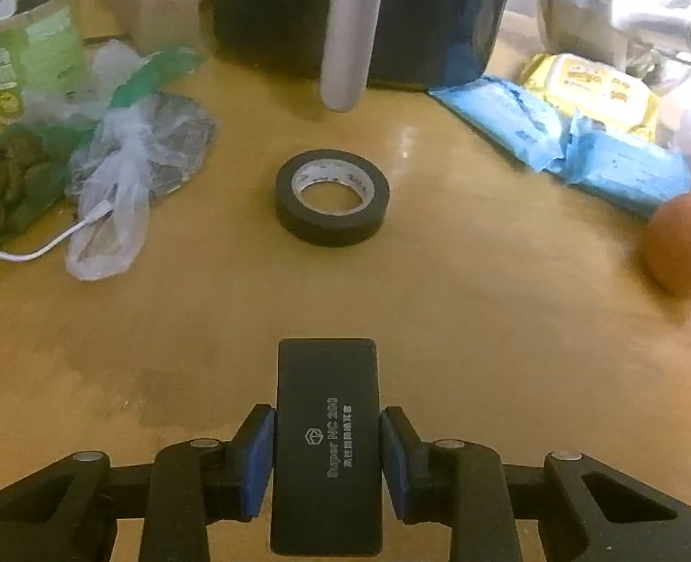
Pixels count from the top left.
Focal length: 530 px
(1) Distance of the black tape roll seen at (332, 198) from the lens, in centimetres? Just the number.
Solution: 35.1
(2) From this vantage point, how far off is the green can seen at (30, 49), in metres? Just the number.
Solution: 0.315
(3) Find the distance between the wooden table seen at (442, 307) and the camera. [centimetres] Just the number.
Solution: 31.0
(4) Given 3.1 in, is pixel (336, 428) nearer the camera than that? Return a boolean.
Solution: false
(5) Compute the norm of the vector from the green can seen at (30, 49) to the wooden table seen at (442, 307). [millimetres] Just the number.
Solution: 342
